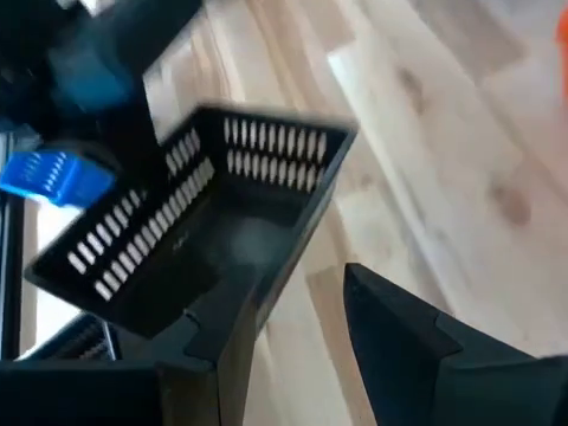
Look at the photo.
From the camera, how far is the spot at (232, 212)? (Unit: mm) 217 millimetres
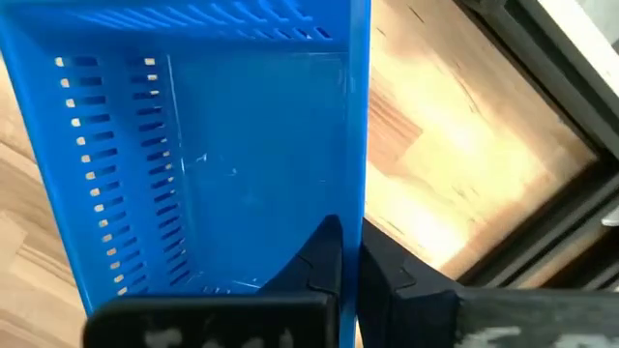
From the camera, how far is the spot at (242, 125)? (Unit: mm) 174 millimetres
